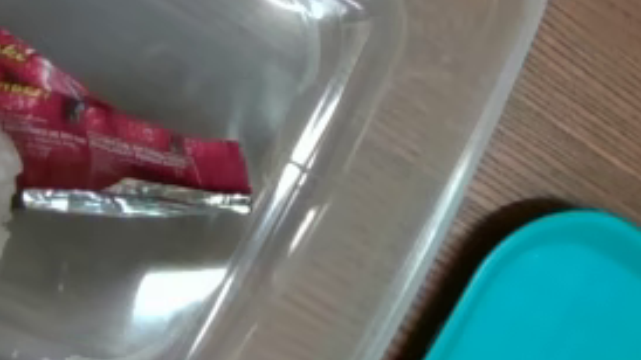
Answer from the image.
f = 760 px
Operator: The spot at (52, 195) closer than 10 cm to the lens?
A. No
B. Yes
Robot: A
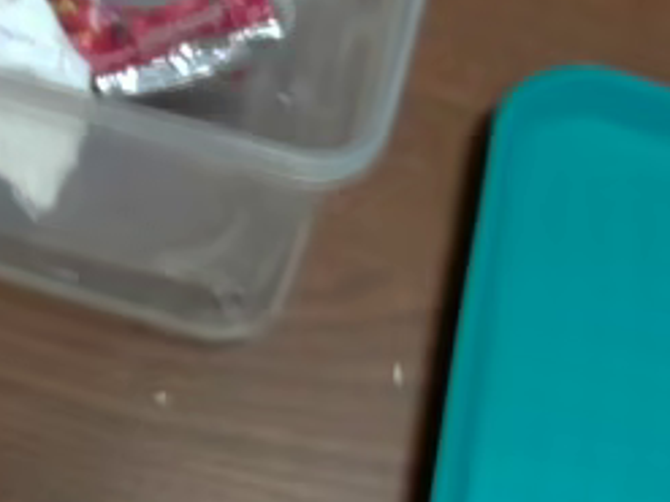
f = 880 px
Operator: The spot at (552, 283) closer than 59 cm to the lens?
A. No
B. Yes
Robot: B
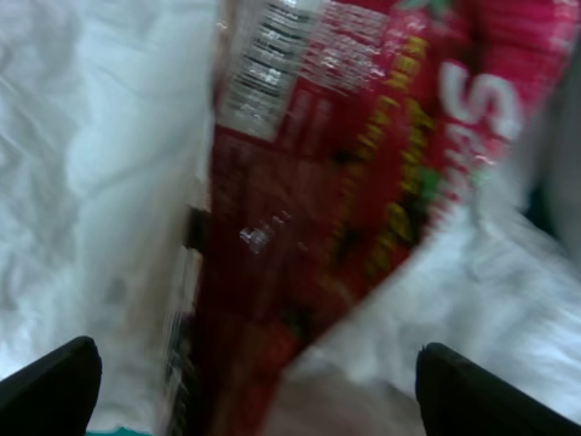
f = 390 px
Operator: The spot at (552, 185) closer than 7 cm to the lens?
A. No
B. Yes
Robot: A
